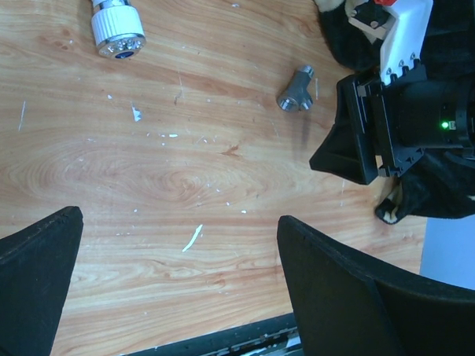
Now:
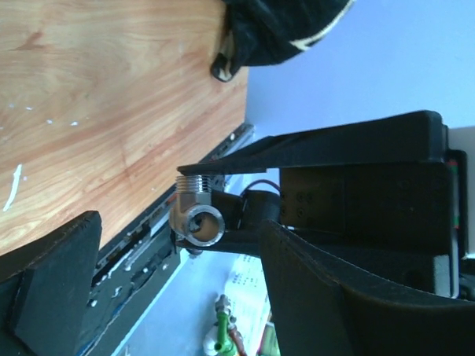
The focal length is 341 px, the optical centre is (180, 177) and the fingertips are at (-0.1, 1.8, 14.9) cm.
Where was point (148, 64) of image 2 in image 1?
[311, 188]
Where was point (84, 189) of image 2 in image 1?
[238, 264]
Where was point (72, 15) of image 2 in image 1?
[260, 141]
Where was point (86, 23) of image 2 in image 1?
[268, 148]
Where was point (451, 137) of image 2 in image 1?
out of view
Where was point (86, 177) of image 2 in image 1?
[242, 255]
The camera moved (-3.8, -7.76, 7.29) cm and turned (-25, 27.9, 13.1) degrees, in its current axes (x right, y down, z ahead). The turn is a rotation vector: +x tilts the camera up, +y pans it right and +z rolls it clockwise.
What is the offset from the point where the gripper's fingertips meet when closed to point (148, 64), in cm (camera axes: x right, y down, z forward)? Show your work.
Same point in image 1: (311, 188)
Lens distortion: small
With the camera's turn undone = (311, 188) rotated by (25, -27.9, -13.1) degrees = (122, 21)
Parallax in y = 21 − 64 = -43 px
Pixels from centre = 21 − 177 = -156 px
Depth = (focal length × move down − pixels from centre × move ahead) ÷ parallax = (341 × (-7.76) − (-156) × 7.29) ÷ (-43) = (-2646.16 − (-1137.24)) ÷ (-43) = -1508.92 ÷ (-43) = 35.1 cm
Right of the camera = (x − centre x) × depth ÷ focal length = (148 − 180) × 35.1 ÷ 341 = -3.3 cm
Down from the camera = (y − centre y) × depth ÷ focal length = (64 − 177) × 35.1 ÷ 341 = -11.6 cm
From the fingertips = (right, down, depth) − fingertips = (-3.3, -11.6, 35.1) − (-0.1, 1.8, 14.9) = (-3.2, -13.4, 20.2) cm
Between the fingers? no
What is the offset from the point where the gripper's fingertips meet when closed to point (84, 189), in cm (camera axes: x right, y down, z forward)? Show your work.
Same point in image 1: (238, 264)
Lens distortion: small
With the camera's turn undone = (238, 264) rotated by (25, -27.9, -13.1) degrees = (68, 115)
Parallax in y = 115 − 189 = -74 px
Pixels from centre = 115 − 177 = -62 px
Depth = (focal length × move down − pixels from centre × move ahead) ÷ parallax = (341 × (-7.76) − (-62) × 7.29) ÷ (-74) = (-2646.16 − (-451.98)) ÷ (-74) = -2194.18 ÷ (-74) = 29.7 cm
Right of the camera = (x − centre x) × depth ÷ focal length = (84 − 180) × 29.7 ÷ 341 = -8.4 cm
Down from the camera = (y − centre y) × depth ÷ focal length = (189 − 177) × 29.7 ÷ 341 = 1.0 cm
From the fingertips = (right, down, depth) − fingertips = (-8.4, 1.0, 29.7) − (-0.1, 1.8, 14.9) = (-8.3, -0.8, 14.8) cm
Between the fingers? no
